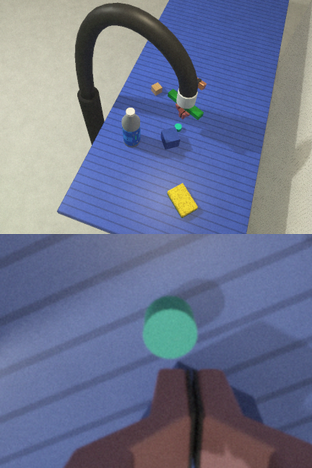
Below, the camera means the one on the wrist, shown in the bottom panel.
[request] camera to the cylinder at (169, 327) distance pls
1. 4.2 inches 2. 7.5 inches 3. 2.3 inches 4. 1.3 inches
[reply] 2
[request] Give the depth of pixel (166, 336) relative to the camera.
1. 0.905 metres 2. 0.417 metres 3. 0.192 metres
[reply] 3
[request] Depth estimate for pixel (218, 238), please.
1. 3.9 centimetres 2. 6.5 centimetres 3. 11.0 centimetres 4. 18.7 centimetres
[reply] 4
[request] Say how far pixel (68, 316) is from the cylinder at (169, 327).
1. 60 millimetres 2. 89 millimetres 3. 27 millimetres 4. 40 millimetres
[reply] 1
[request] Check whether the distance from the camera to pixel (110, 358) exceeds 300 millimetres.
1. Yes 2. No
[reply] 2
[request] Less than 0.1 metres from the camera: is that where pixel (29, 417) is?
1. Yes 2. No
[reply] 2
